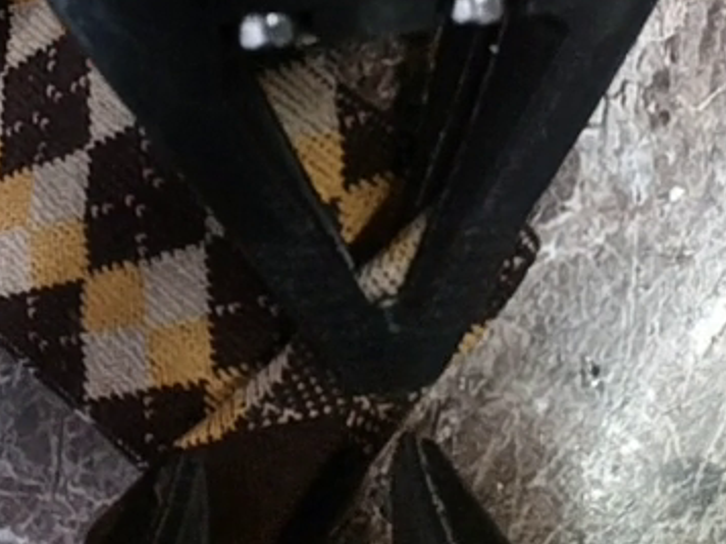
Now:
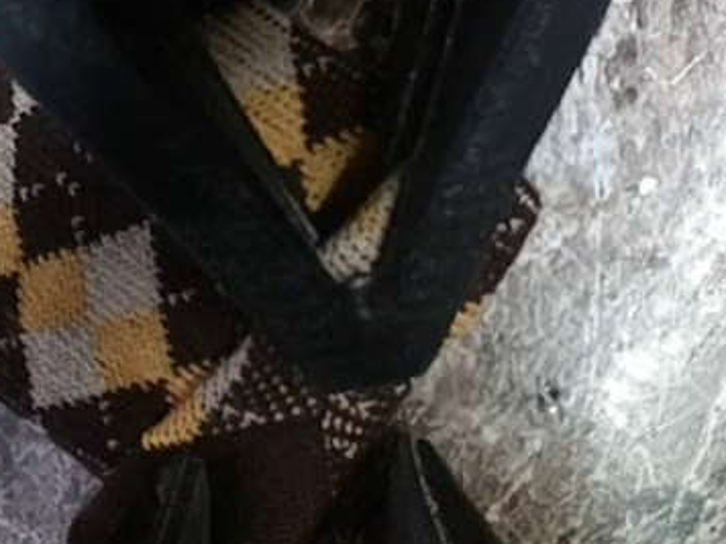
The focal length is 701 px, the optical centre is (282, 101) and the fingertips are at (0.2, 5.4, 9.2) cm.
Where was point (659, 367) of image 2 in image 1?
[684, 350]
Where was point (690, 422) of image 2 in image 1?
[711, 400]
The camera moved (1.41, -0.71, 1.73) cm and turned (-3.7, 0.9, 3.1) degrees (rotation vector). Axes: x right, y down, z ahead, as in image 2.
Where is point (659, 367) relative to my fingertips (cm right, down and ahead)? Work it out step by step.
In image 1: (684, 350)
Lens distortion: noticeable, but triangulation still works here
Without the rotation = (684, 350) rotated by (3.7, -0.9, -3.1) degrees = (673, 277)
Shift in y = 277 - 367 = -90 px
Pixels from centre = 277 - 101 = 176 px
Depth = (focal length × move down - pixels from centre × move ahead) / shift = (701 × (-0.71) - 176 × 1.73) / (-90) = (-497.71 - 304.48) / (-90) = -802.19 / (-90) = 8.9 cm
Right of the camera ≈ 5.6 cm
Down from the camera ≈ 4.0 cm
From the fingertips = (right, down, depth) - fingertips = (5.6, 4.0, 8.9) - (0.2, 5.4, 9.2) = (5.4, -1.4, -0.3) cm
Between the fingers? no
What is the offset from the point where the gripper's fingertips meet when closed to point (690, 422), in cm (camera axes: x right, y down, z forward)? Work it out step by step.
In image 1: (711, 400)
Lens distortion: noticeable, but triangulation still works here
Without the rotation = (711, 400) rotated by (3.7, -0.9, -3.1) degrees = (700, 323)
Shift in y = 323 - 422 = -99 px
Pixels from centre = 323 - 101 = 222 px
Depth = (focal length × move down - pixels from centre × move ahead) / shift = (701 × (-0.71) - 222 × 1.73) / (-99) = (-497.71 - 384.06) / (-99) = -881.77 / (-99) = 8.9 cm
Right of the camera ≈ 6.4 cm
Down from the camera ≈ 5.0 cm
From the fingertips = (right, down, depth) - fingertips = (6.4, 5.0, 8.9) - (0.2, 5.4, 9.2) = (6.2, -0.4, -0.3) cm
Between the fingers? no
